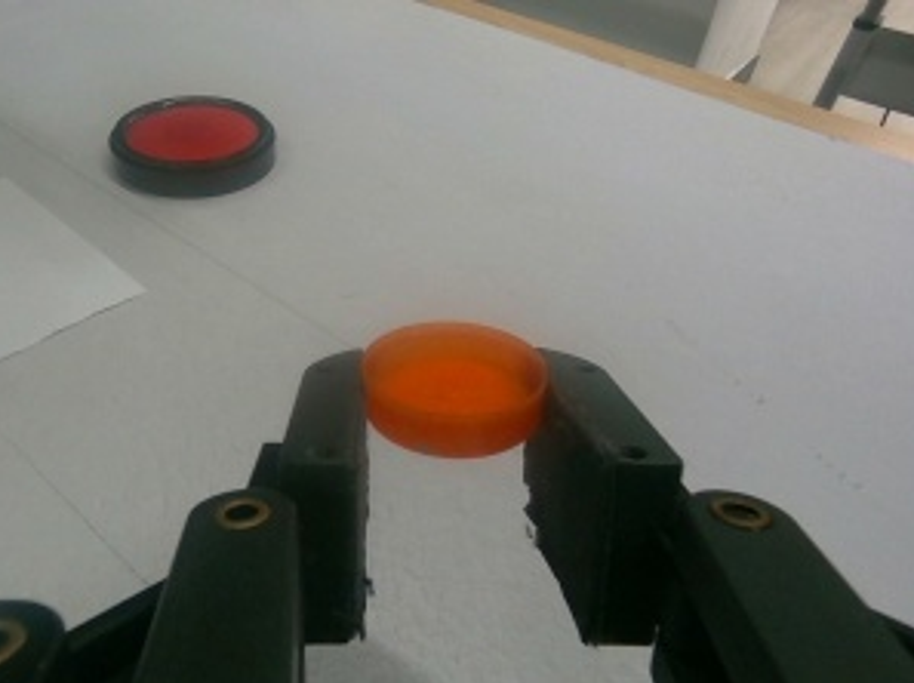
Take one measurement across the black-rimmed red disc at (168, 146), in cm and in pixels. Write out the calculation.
Actual span ≈ 6.5 cm
Edge pixels: (112, 146), (272, 146)
Span in pixels = 272 - 112 = 160 px
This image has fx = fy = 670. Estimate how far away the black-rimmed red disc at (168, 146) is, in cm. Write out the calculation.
Depth = focal length · actual span / span in pixels = 670 · 6.5 / 160 = 27.2 cm
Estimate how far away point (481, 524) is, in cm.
17.1
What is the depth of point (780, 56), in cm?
198.2
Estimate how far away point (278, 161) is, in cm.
29.6
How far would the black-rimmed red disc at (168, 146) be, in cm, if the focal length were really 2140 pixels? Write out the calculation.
Depth = focal length · actual span / span in pixels = 2140 · 6.5 / 160 = 86.9 cm
